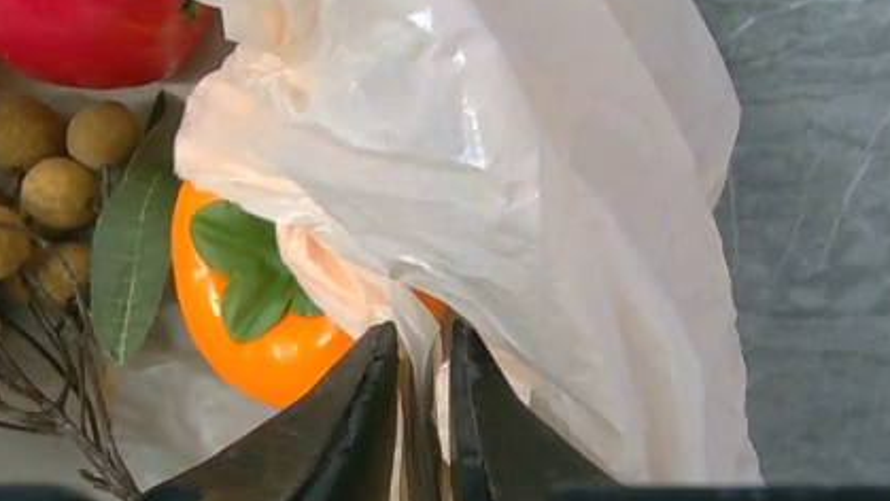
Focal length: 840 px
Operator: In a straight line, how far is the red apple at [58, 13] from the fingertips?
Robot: ~168 millimetres
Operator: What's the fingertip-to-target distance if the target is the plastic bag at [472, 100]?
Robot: ~50 millimetres
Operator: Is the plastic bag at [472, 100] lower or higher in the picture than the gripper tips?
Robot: higher
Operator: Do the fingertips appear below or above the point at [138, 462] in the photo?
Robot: above
